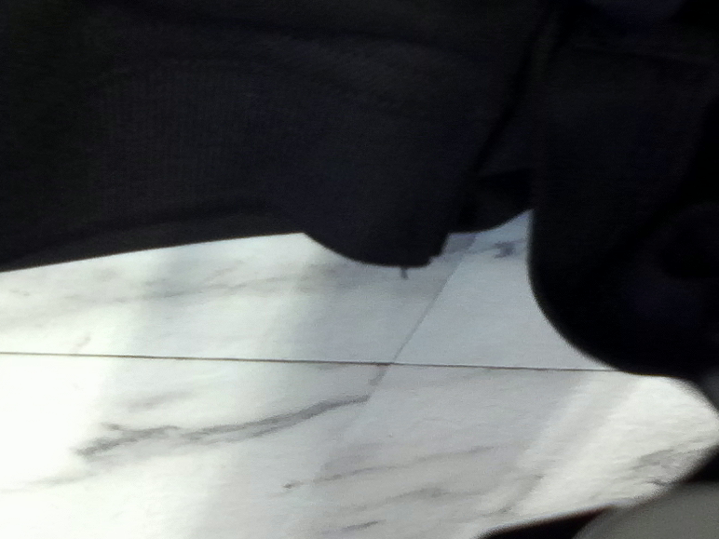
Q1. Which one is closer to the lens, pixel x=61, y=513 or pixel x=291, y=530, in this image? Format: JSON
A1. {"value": "pixel x=61, y=513"}

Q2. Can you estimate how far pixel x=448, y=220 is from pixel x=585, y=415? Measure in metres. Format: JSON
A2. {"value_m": 0.149}

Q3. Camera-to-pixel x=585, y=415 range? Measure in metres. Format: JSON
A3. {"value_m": 0.299}

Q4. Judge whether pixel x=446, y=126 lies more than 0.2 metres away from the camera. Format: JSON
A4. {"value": false}

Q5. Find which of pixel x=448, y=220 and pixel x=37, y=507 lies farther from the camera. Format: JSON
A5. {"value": "pixel x=37, y=507"}

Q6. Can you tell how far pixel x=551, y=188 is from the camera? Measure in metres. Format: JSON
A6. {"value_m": 0.157}

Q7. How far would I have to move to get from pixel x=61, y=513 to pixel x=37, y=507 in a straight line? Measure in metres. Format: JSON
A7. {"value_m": 0.007}

